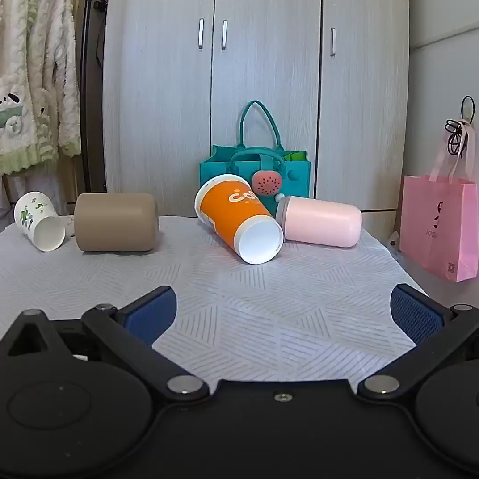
Q1. After a horizontal flip of the image, would the pink tumbler sit on the right side of the orange cup?
A1. no

Q2. Scanning the image column by column from right to left, which do you reach first, the pink tumbler or the orange cup?
A2. the pink tumbler

